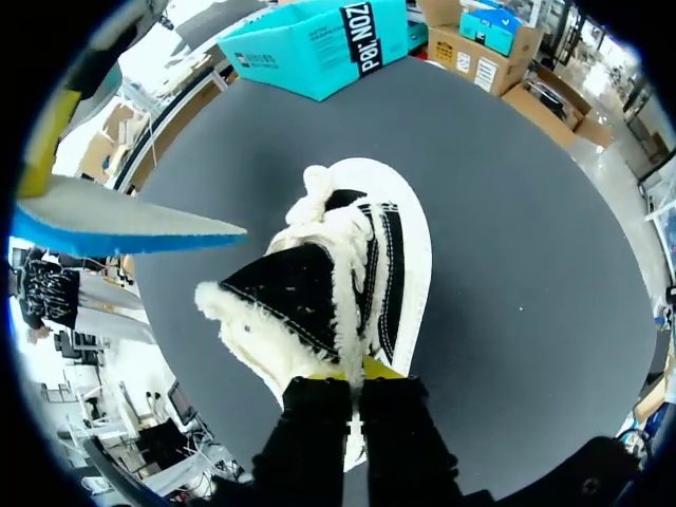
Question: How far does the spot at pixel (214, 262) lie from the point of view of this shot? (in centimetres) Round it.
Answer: 25 cm

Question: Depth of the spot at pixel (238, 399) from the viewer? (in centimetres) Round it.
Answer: 21 cm

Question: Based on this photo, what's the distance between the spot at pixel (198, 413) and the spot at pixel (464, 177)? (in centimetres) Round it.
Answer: 50 cm

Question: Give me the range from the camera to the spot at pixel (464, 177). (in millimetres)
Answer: 211 mm

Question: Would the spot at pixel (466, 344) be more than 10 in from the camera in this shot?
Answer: No

